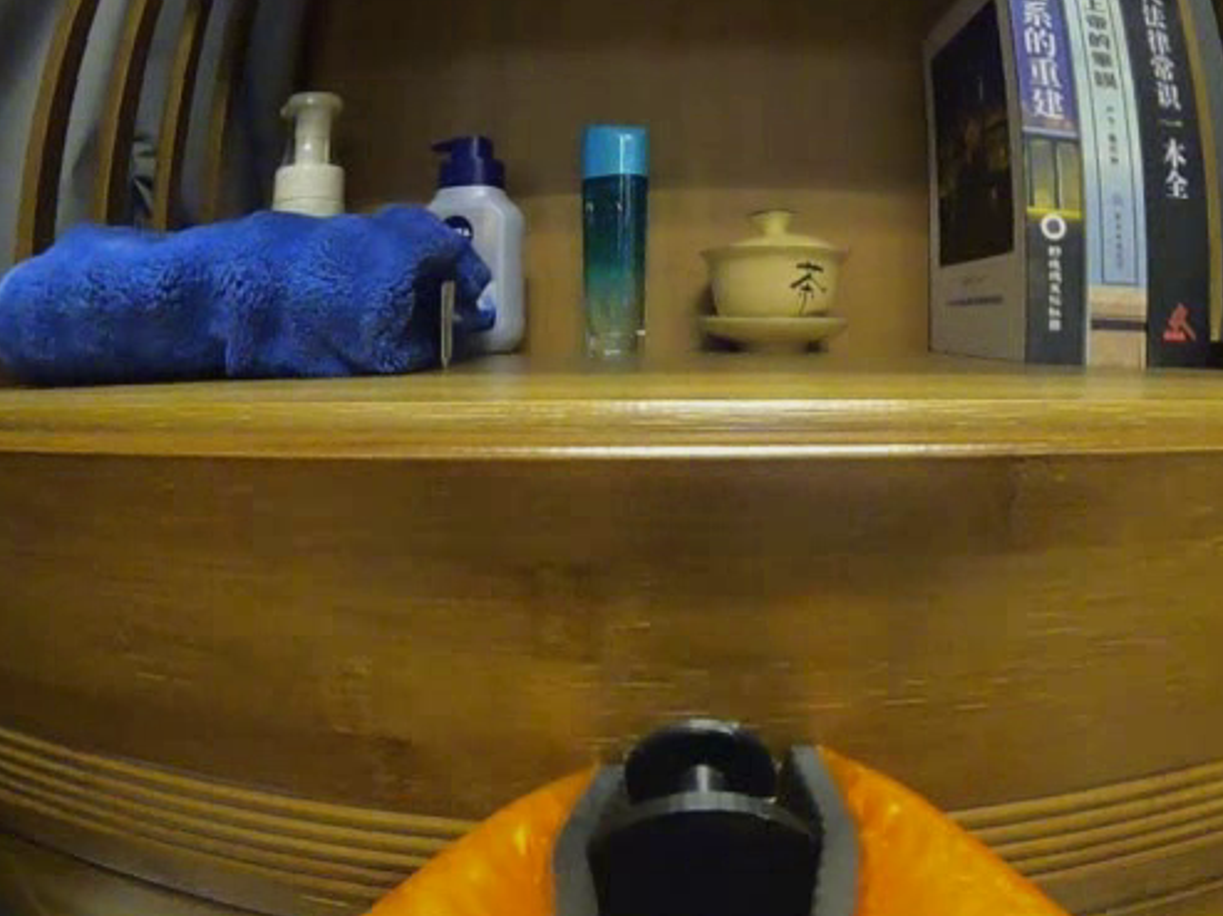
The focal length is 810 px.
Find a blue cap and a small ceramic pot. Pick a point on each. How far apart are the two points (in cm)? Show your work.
Blue cap: at (618, 140), depth: about 41.8 cm
Small ceramic pot: at (772, 271), depth: about 42.7 cm
Gap across the image: about 12.1 cm
Depth gap = 42.7 - 41.8 = 0.9 cm
Straight-line distance = sqrt(gap across the image^2 + depth gap^2) = sqrt(12.1^2 + 0.9^2) = 12.1 cm
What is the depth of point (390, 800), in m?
0.150
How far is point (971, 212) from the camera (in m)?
0.427
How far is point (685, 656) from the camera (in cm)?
14.7
